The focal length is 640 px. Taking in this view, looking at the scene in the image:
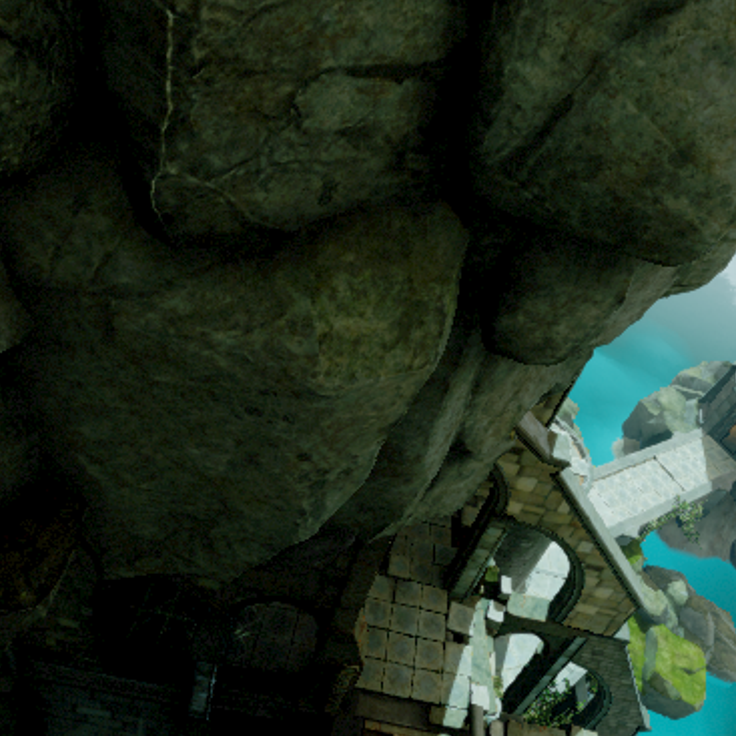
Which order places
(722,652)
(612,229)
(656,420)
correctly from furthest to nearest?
(656,420) > (722,652) > (612,229)

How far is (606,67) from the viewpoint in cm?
341

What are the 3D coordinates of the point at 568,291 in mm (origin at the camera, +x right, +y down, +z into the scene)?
(1636, -629, 4999)

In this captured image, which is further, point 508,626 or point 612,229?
point 508,626

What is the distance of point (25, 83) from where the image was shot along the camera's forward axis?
331 centimetres

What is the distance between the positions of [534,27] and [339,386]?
107 inches

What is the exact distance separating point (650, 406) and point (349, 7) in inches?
1941

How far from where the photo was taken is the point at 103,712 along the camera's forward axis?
70.1 feet

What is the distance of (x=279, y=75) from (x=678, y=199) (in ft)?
8.19

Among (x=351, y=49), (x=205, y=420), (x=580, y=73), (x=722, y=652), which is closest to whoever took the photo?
(x=351, y=49)

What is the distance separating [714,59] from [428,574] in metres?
21.1

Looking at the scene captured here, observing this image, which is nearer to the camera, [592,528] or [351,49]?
[351,49]

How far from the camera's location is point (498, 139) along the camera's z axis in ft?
12.4

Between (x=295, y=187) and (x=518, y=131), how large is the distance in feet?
4.62

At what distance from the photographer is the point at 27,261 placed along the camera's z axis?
4011mm

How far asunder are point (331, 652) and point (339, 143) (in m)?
15.5

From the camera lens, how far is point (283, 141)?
3.52 m

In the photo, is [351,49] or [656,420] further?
[656,420]

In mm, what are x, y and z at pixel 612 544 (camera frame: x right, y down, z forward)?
(7715, 5425, 19961)

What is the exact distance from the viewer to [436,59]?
3502mm

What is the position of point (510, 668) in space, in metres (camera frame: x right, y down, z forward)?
(6.46, 13.06, 29.41)

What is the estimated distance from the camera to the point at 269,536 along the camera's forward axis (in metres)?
6.88

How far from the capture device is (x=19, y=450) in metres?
5.89
